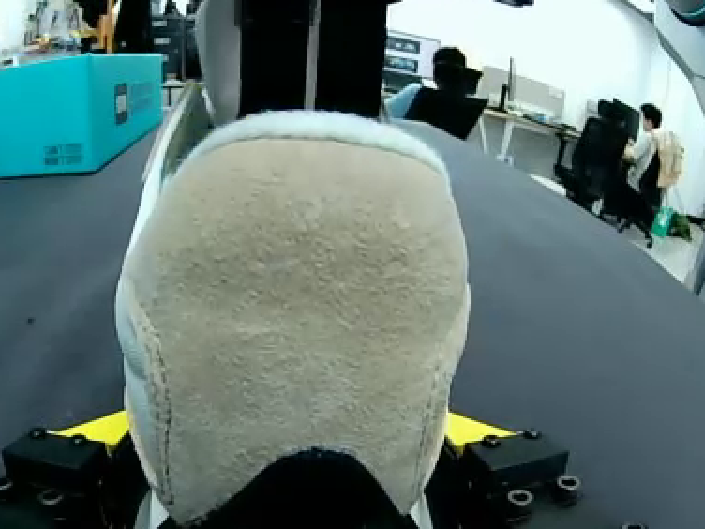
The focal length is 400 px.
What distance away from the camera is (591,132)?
8.432 feet

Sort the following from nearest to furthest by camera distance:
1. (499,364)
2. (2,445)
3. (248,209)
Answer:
(248,209) < (2,445) < (499,364)

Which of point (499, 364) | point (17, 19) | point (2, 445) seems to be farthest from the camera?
point (17, 19)

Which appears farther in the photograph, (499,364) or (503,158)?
(503,158)

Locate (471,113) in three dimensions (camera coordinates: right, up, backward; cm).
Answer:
(66.8, 80.4, -198.1)

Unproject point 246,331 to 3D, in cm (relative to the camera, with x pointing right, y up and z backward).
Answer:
(-1.8, -1.1, -6.5)

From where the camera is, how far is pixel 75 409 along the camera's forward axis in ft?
0.403

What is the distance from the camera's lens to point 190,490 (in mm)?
64

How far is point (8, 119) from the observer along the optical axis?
0.306 metres

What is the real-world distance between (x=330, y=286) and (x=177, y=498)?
5.3 centimetres

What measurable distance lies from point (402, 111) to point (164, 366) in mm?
2018

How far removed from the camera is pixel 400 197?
0.067 meters

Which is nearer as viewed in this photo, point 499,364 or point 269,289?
point 269,289

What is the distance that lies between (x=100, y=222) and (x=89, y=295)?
110 mm

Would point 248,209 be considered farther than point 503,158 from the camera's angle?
No

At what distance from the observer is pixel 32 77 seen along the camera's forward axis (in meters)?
0.294

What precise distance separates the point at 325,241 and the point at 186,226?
0.024 metres

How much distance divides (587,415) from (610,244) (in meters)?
0.318

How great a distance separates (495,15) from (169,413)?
383.1cm

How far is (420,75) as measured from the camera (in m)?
2.978

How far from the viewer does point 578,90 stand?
3340 millimetres

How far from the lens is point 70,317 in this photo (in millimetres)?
168

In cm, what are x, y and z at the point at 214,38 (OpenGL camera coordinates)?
(-4.1, 7.2, -10.5)
